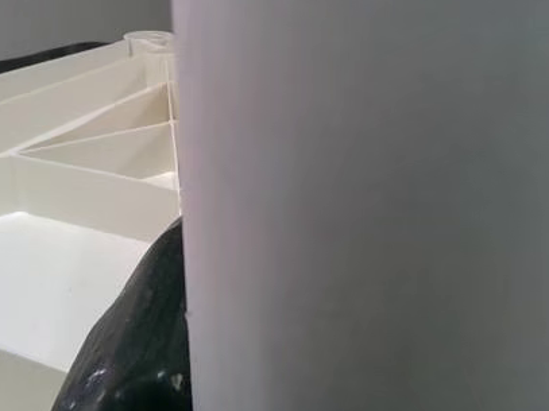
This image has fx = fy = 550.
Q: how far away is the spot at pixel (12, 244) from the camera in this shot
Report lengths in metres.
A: 0.253 m
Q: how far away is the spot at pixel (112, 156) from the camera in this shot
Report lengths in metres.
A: 0.311 m
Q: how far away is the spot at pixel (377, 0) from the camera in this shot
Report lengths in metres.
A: 0.040 m
